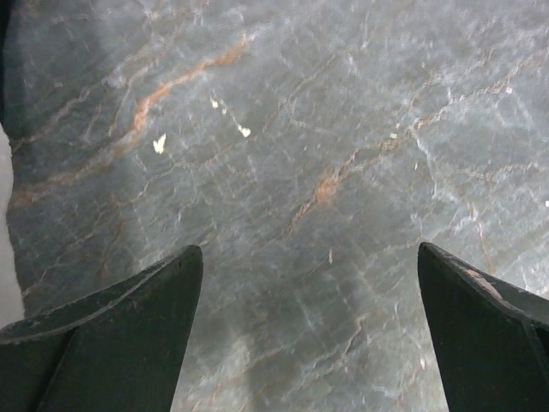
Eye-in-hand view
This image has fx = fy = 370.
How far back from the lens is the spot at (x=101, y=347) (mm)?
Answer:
84
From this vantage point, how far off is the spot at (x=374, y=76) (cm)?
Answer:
21.7
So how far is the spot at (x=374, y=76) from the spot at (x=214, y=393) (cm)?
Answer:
19.4
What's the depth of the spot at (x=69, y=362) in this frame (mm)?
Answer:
73
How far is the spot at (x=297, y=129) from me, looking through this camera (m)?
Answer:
0.212
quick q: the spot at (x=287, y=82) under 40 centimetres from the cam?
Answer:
Yes
